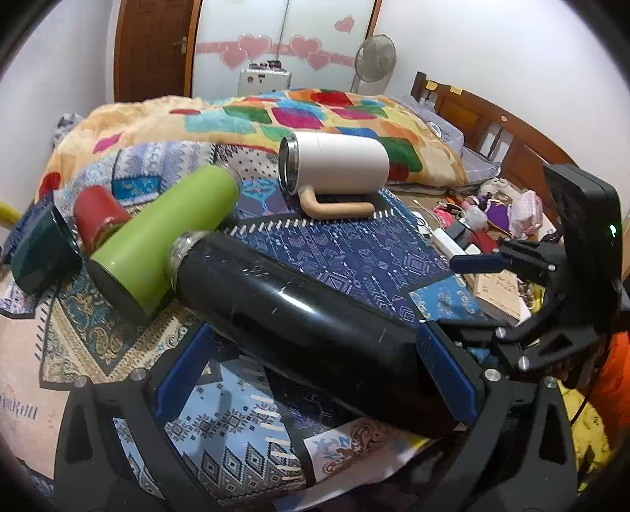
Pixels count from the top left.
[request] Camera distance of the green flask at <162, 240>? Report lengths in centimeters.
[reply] 15.1 cm
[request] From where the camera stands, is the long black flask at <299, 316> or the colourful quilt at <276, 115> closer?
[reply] The long black flask
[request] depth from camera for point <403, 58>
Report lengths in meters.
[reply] 1.333 m
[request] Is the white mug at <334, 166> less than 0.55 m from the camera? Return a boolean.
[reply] True
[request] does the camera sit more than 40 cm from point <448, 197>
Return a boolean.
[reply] True
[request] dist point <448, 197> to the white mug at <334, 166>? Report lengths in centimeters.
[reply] 81.2 cm
